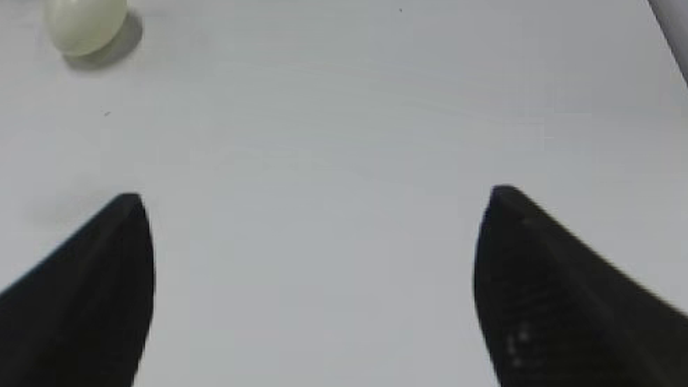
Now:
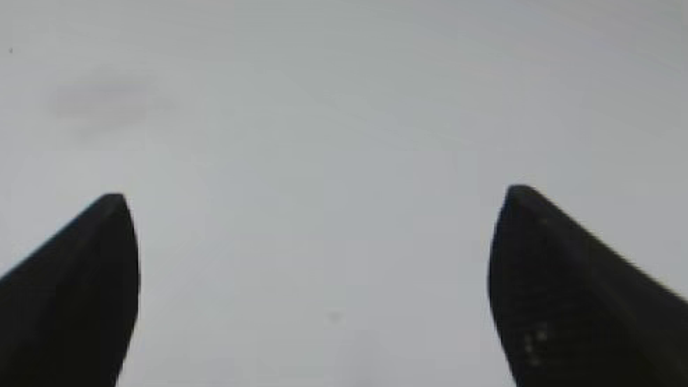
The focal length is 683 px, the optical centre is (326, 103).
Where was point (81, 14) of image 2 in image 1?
[65, 133]
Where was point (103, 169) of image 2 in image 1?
hidden
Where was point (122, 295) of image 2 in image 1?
on the gripper
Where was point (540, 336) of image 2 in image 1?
on the gripper
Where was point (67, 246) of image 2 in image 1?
on the gripper
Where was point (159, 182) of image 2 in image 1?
hidden
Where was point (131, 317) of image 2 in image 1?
on the gripper
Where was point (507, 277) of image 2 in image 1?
on the gripper
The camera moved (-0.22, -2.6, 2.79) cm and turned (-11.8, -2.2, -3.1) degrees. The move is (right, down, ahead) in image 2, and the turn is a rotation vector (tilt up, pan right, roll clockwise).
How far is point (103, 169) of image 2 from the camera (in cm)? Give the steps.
In image 1: hidden, so can't triangulate
Depth ≈ 34.8 cm
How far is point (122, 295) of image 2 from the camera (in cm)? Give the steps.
In image 1: it moves with the camera, so can't triangulate
Depth ≈ 10.9 cm
